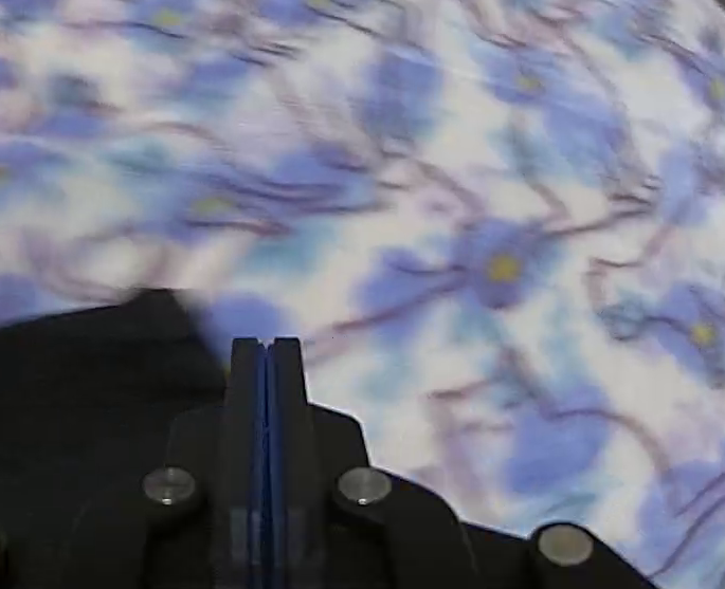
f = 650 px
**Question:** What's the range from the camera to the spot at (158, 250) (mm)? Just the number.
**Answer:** 230

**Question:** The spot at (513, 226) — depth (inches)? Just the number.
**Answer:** 9.9

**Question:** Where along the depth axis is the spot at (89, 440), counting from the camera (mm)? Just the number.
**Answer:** 187

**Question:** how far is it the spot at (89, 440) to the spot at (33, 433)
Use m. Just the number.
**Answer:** 0.019

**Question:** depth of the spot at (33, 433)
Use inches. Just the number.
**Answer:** 7.3

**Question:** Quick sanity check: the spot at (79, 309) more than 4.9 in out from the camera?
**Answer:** Yes

